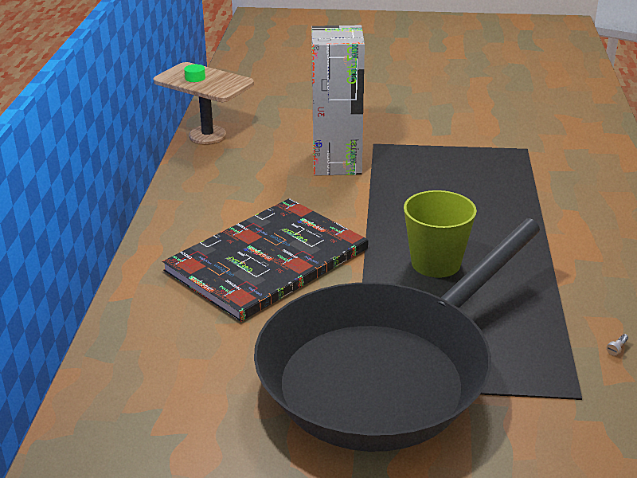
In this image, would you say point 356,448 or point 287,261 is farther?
point 287,261

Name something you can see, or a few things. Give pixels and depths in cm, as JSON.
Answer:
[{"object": "cup", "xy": [435, 241], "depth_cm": 110.2}, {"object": "box", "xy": [338, 99], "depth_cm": 129.6}]

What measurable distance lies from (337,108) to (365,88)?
32.9 cm

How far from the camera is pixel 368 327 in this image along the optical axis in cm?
105.2

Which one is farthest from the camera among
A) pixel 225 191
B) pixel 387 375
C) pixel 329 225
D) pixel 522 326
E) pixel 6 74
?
pixel 6 74

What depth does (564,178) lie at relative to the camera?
1.35 m

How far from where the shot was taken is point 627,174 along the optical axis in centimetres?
135.7

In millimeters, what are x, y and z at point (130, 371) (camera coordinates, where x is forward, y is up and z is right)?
(1003, -141, -200)

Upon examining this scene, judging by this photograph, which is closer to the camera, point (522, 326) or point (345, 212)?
point (522, 326)

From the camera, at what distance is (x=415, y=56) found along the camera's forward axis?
173.8 cm

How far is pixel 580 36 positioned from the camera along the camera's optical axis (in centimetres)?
182.1

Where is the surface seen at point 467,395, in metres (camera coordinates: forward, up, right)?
(0.938, -0.156, 0.148)

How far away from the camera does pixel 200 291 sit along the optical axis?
111.5 centimetres

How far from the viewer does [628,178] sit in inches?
53.02

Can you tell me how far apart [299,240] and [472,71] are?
25.67 inches

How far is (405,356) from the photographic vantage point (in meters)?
1.01

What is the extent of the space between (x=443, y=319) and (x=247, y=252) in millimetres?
276

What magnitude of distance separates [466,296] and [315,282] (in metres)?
0.20
